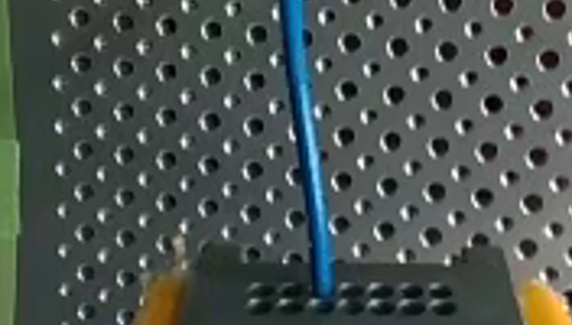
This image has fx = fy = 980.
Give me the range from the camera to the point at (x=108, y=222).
Approximately 45.3 cm.
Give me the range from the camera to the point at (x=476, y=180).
Approximately 39.9 cm.
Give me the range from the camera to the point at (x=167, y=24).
Approximately 42.3 cm.
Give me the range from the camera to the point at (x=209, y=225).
Approximately 43.9 cm.
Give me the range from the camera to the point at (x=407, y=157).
Approximately 40.5 cm.
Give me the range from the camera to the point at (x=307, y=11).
Approximately 40.0 cm.
